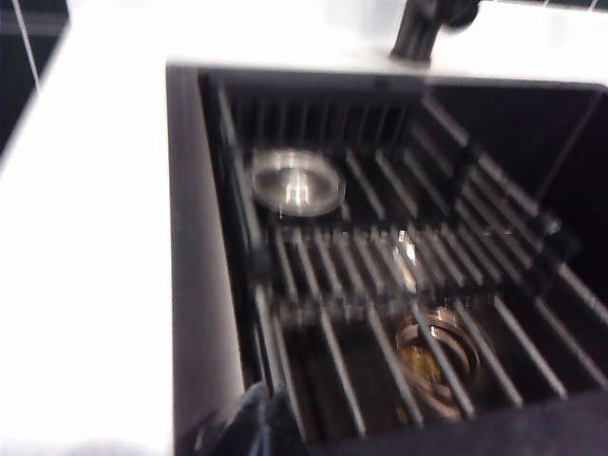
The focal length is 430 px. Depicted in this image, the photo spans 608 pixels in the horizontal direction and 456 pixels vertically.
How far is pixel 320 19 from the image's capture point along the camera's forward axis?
0.494 meters

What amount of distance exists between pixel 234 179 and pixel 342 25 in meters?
0.316

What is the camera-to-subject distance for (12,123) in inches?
19.17

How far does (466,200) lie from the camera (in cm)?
35.5

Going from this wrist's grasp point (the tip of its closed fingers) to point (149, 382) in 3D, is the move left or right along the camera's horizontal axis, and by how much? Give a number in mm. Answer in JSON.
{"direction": "left", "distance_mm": 47}

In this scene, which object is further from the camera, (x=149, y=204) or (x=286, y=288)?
(x=286, y=288)

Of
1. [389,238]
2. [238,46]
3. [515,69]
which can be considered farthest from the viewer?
[515,69]

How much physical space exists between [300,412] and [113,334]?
114mm

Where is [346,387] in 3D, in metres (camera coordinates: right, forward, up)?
(0.019, 0.239, -0.088)

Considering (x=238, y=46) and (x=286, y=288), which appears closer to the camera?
(x=286, y=288)

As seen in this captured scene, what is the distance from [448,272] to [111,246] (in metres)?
0.233

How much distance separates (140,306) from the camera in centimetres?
17.5

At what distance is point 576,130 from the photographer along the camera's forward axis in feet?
1.689

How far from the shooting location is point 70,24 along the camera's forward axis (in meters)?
0.440

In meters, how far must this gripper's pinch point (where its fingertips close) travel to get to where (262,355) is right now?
0.101

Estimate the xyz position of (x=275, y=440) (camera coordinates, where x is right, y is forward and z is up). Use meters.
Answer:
(-0.007, 0.078, -0.038)

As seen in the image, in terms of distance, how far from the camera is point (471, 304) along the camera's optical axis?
30.3 centimetres

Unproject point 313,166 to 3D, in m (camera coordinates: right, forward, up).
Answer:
(0.001, 0.380, 0.055)

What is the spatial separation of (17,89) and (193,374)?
46.3 cm

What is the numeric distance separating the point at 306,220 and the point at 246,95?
124mm

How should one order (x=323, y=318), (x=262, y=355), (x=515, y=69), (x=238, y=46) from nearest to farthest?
(x=262, y=355) → (x=323, y=318) → (x=238, y=46) → (x=515, y=69)

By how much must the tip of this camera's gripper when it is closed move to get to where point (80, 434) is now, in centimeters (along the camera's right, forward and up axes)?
(-6.3, 4.0, -2.6)

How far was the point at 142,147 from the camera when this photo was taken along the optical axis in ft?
0.878

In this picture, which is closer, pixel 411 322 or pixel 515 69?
pixel 411 322

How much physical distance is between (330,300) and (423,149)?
0.212 metres

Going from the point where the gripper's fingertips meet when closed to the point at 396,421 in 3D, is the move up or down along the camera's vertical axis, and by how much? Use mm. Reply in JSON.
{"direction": "down", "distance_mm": 68}

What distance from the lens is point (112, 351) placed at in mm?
158
